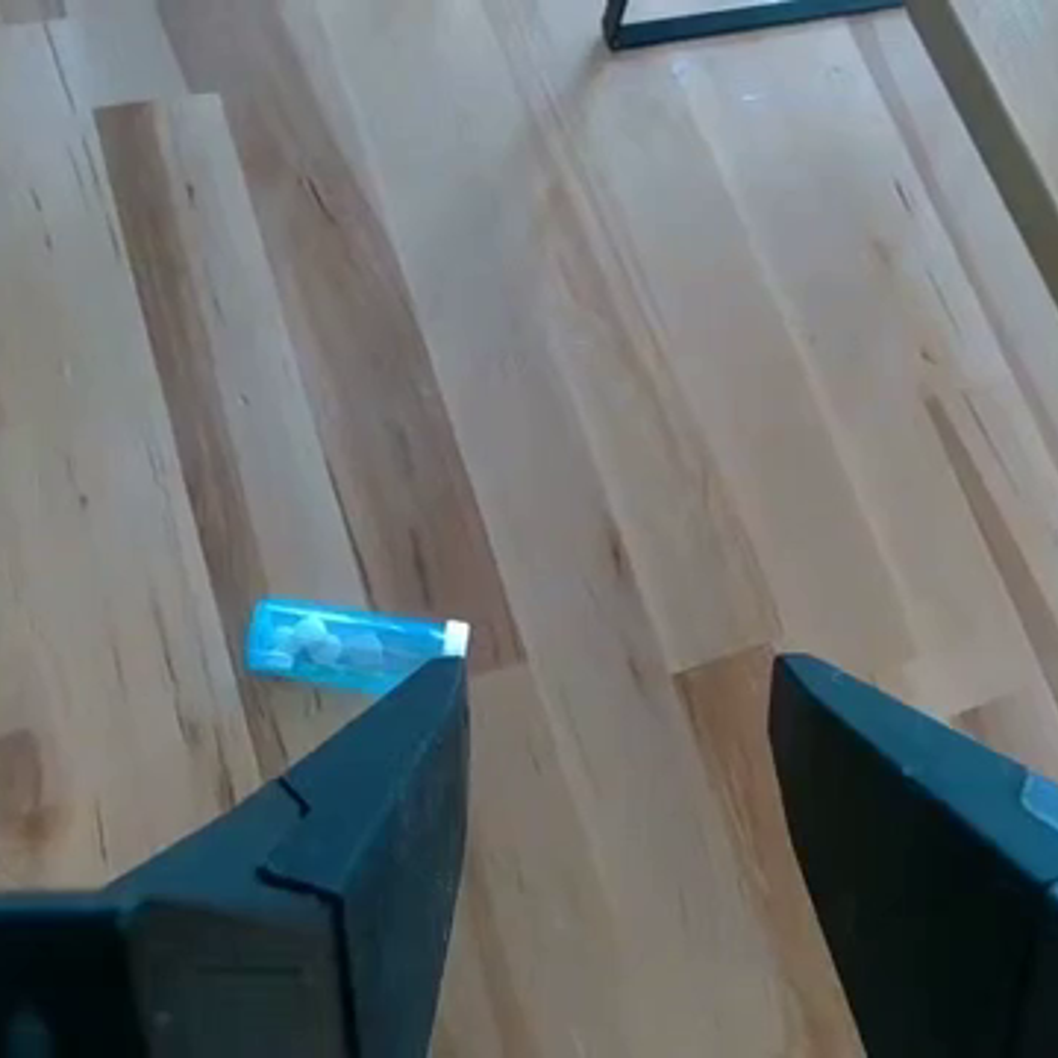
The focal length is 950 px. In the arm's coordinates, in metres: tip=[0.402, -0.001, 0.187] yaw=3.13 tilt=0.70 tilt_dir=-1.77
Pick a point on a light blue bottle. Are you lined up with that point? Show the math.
Light blue bottle: at (345, 648)
Spot straight below the gripper: (478, 795)
Offset right in the image ≈ -0.041 m
Offset up in the image ≈ 0.041 m
Image right, in the arm's axes = (cos(yaw), sin(yaw)) = (cos(3.13), sin(3.13)) = (-1.000, 0.012)
Image up, in the arm's axes = (-sin(yaw), cos(yaw)) = (-0.012, -1.000)
Move = offset right · image right + offset up · image up = -0.041 · (-1.000, 0.012) + 0.041 · (-0.012, -1.000) = (0.041, -0.041) m
New position = tip + move = (0.402, -0.001) + (0.041, -0.041) = (0.443, -0.042) m
Length of the move = √(0.041² + (-0.041)²) = 0.058 m
Lined up (within 0.02 m)? 0.058 ≥ 0.02, so no
